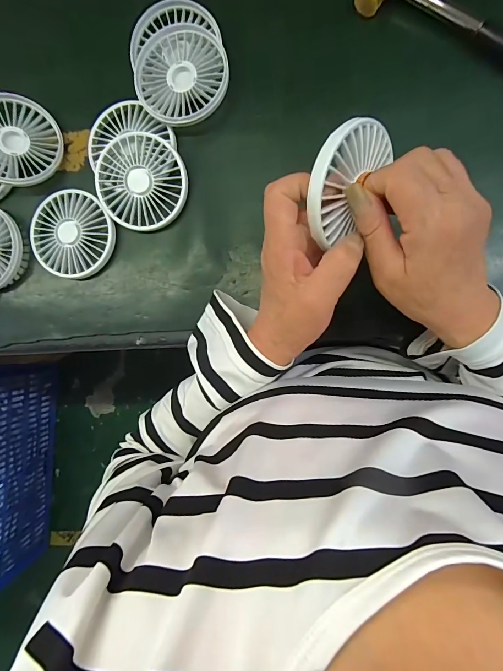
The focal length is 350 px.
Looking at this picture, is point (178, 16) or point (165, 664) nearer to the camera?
point (165, 664)

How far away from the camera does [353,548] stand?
0.162 metres

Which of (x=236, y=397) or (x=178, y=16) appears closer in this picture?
(x=236, y=397)

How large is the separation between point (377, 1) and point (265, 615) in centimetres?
45.4

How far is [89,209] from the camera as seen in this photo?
35.1 cm

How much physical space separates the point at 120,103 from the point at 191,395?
29.4 centimetres

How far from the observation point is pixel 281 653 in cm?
13.8

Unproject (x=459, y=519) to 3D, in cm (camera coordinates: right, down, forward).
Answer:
(10.0, 8.8, 16.8)

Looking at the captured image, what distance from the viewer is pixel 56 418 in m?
1.145

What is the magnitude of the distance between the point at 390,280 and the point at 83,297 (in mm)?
301

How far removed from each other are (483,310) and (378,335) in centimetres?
10.6

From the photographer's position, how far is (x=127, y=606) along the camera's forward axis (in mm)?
168

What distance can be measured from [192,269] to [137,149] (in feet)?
0.400

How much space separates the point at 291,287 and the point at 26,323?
12.20 inches

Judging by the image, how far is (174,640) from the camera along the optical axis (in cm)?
14.8

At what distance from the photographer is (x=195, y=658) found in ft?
0.468

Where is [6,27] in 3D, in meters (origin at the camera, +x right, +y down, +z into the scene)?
(-0.264, -0.331, 0.376)

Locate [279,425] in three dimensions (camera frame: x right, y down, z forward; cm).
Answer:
(1.8, 5.9, 23.1)

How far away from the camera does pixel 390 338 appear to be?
0.329 metres

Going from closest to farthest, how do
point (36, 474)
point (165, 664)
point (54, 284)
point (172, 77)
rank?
point (165, 664) → point (172, 77) → point (54, 284) → point (36, 474)

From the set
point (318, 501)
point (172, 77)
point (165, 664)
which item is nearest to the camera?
point (165, 664)

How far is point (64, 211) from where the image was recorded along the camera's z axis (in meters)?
0.353

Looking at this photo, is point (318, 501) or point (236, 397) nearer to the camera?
point (318, 501)
